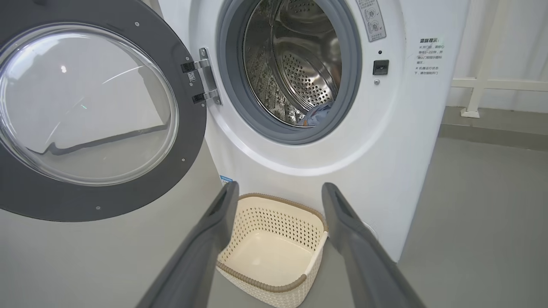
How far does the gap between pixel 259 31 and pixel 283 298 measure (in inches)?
25.36

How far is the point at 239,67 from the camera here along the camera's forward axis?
509 millimetres

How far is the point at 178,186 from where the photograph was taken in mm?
891

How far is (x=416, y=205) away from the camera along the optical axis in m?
0.371

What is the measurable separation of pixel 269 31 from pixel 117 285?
83.3 cm

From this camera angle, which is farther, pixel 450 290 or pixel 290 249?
pixel 290 249

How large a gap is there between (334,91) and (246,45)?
0.332m

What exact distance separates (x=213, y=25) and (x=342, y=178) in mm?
418

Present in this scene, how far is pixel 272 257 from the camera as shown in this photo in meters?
0.560

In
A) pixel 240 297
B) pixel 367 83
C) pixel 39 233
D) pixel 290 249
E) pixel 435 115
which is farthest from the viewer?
pixel 39 233

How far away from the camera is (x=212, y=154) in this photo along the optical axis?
2.193 ft

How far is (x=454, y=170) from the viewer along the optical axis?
2.350 ft

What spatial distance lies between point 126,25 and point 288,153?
40.6cm

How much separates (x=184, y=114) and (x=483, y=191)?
2.930ft

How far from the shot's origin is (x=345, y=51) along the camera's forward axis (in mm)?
326

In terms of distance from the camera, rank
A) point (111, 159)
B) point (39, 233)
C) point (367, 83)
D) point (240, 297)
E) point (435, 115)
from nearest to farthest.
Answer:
1. point (435, 115)
2. point (367, 83)
3. point (111, 159)
4. point (240, 297)
5. point (39, 233)

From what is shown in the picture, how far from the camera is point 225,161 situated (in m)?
0.647

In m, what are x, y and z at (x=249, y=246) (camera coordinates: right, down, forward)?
(-0.066, 0.267, 0.601)

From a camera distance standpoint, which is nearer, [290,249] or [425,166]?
[425,166]

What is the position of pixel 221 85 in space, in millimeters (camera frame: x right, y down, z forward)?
(-124, -166, 513)

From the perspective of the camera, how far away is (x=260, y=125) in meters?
0.515

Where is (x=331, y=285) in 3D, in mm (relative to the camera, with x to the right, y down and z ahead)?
(130, 293, 460)
